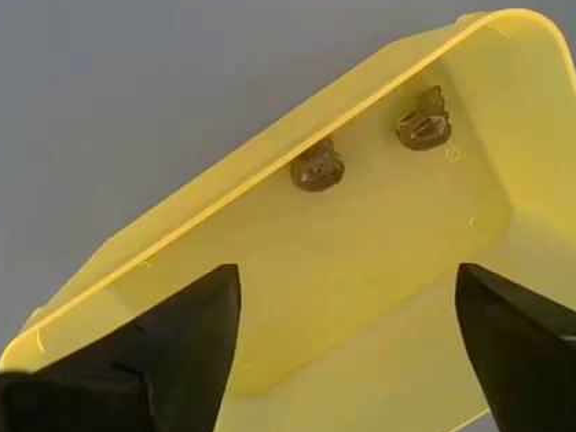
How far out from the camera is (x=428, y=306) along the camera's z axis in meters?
0.208

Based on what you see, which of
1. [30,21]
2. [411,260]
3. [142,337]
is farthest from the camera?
[411,260]

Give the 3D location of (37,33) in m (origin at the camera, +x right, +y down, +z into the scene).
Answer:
(-0.086, -0.063, 0.157)

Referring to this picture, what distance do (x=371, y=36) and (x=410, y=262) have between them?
10.2 centimetres

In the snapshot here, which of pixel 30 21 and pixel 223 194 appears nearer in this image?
pixel 223 194

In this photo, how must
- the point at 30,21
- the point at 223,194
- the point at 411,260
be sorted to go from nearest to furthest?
the point at 223,194 < the point at 30,21 < the point at 411,260

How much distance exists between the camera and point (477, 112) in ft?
0.579

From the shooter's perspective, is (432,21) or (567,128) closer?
(567,128)

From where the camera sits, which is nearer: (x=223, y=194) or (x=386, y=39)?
(x=223, y=194)

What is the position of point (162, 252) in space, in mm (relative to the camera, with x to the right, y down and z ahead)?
(-53, 15, 193)

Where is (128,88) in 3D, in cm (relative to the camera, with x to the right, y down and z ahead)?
(-5.8, -4.7, 16.7)

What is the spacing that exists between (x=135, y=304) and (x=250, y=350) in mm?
58

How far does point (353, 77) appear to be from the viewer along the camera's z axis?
155mm

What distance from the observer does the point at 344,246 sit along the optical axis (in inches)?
7.95

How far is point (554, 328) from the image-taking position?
71mm

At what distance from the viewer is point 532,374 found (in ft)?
0.254

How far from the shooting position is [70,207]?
18.3 cm

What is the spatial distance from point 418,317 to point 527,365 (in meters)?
0.130

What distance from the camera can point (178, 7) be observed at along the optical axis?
0.520 ft

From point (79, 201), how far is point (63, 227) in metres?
0.013

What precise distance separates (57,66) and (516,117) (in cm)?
16.4

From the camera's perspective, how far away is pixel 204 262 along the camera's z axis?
0.646 ft
